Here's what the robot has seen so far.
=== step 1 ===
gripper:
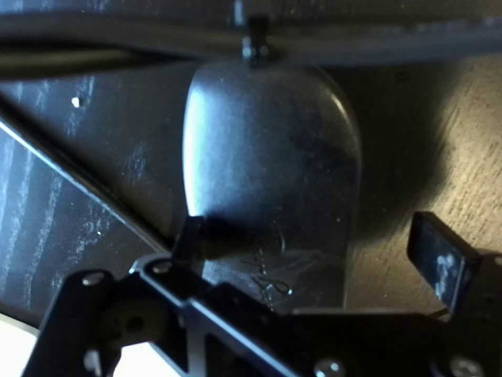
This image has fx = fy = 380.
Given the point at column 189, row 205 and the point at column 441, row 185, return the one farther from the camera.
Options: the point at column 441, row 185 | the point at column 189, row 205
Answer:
the point at column 441, row 185
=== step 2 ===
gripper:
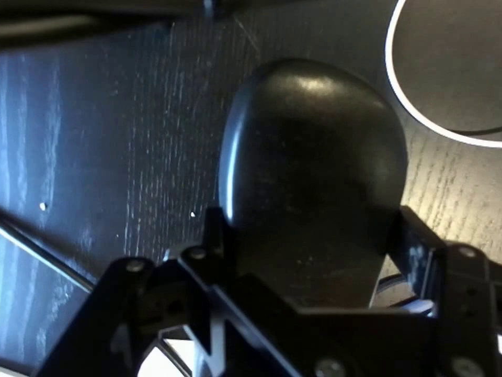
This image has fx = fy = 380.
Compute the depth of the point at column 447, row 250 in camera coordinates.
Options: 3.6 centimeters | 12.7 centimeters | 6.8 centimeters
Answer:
12.7 centimeters
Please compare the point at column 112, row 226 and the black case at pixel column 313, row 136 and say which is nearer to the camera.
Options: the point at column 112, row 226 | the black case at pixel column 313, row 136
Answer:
the black case at pixel column 313, row 136
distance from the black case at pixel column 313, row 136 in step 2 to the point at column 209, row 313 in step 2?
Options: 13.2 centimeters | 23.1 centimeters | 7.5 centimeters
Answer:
7.5 centimeters
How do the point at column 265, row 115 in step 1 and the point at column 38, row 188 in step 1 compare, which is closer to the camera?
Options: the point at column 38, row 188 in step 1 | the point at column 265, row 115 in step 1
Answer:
the point at column 265, row 115 in step 1
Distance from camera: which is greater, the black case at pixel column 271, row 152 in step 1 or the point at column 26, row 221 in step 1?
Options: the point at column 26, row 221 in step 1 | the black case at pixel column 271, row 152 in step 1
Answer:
the point at column 26, row 221 in step 1
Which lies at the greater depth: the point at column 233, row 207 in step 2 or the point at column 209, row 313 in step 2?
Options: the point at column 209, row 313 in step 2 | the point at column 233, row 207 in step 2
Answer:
the point at column 233, row 207 in step 2
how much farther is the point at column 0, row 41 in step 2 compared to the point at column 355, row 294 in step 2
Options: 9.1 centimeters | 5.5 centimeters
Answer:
9.1 centimeters
